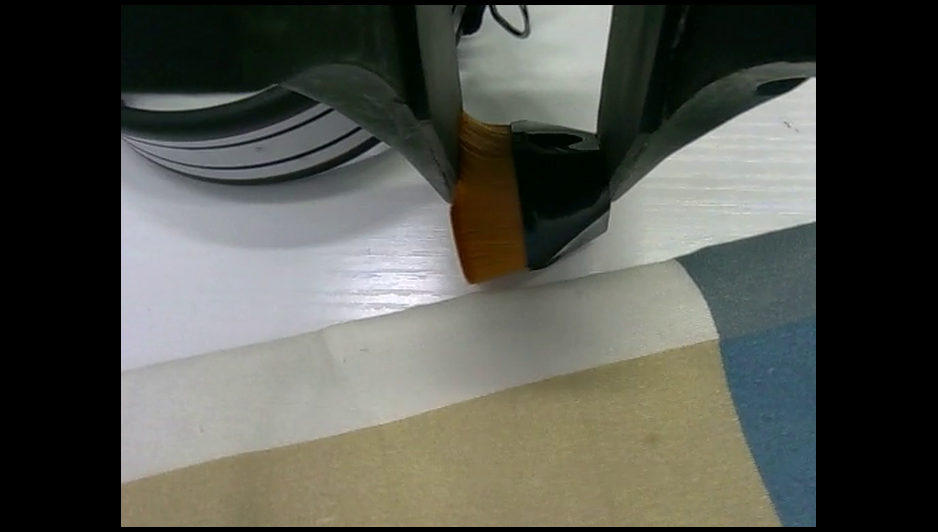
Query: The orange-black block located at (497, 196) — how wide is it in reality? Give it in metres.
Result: 0.036 m.
